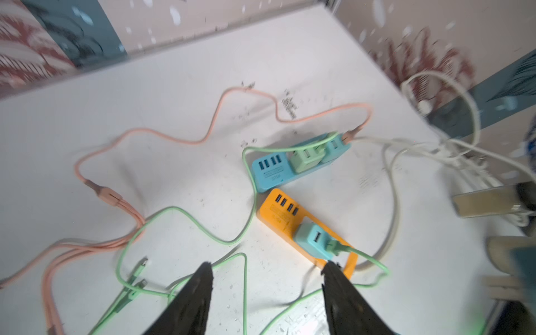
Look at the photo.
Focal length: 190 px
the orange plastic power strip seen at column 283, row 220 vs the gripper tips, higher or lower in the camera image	higher
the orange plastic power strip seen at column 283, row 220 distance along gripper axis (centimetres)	15
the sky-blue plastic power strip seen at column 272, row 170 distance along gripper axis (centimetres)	20
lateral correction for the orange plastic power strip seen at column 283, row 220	right
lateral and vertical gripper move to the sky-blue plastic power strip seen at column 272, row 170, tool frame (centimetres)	1 right / 6 down
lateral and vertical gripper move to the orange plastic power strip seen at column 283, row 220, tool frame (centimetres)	2 right / 11 down
